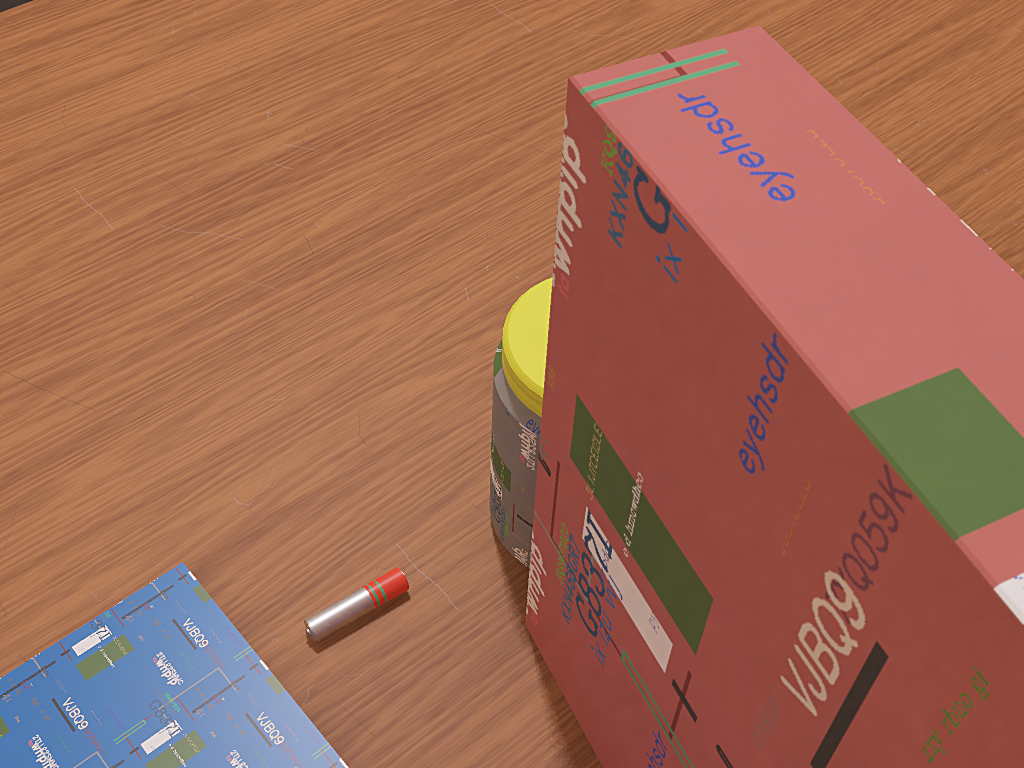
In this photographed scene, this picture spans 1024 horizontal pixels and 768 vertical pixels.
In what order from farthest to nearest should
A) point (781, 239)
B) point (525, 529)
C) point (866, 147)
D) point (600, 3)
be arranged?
point (600, 3), point (525, 529), point (866, 147), point (781, 239)

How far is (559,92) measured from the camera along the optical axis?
2.396 ft

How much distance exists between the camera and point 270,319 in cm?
60.4

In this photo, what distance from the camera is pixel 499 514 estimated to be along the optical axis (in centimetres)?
50.6

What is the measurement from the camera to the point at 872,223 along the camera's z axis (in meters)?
0.261

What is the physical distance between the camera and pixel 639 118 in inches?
11.11

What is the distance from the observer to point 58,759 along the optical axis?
44.7 cm

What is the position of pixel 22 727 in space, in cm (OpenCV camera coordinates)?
(-18.3, 12.9, 45.5)

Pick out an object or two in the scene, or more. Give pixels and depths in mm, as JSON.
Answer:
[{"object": "battery", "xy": [356, 605], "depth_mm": 492}]

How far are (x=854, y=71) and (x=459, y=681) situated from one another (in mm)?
475

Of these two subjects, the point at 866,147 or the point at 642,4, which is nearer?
the point at 866,147

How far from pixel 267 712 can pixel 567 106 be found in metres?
0.275

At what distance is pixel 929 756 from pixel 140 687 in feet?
1.056

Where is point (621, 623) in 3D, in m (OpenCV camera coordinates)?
(0.035, 0.076, 0.387)

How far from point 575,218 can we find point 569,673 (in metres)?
0.211

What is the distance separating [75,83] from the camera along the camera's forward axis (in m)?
0.722

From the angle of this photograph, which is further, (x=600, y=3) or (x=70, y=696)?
(x=600, y=3)

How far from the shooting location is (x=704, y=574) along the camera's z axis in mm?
314
